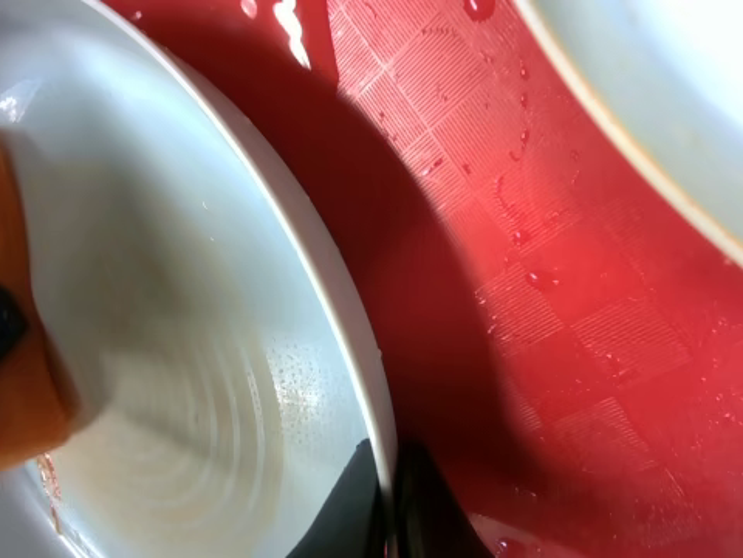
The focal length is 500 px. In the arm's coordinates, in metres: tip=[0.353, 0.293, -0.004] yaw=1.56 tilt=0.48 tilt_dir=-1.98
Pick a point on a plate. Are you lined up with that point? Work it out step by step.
Plate: pixel (198, 301)
Spot straight below the gripper: (400, 450)
Offset right in the image ≈ -0.049 m
Offset up in the image ≈ 0.023 m
Image right, in the arm's axes = (cos(yaw), sin(yaw)) = (cos(1.56), sin(1.56)) = (0.011, 1.000)
Image up, in the arm's axes = (-sin(yaw), cos(yaw)) = (-1.000, 0.011)
Move = offset right * image right + offset up * image up = -0.049 * (0.011, 1.000) + 0.023 * (-1.000, 0.011) = (-0.024, -0.049) m
New position = tip + move = (0.353, 0.293) + (-0.024, -0.049) = (0.329, 0.244) m
Length of the move = sqrt((-0.024)^2 + (-0.049)^2) = 0.055 m
Lined up (within 0.02 m)? 0.055 >= 0.02, so no
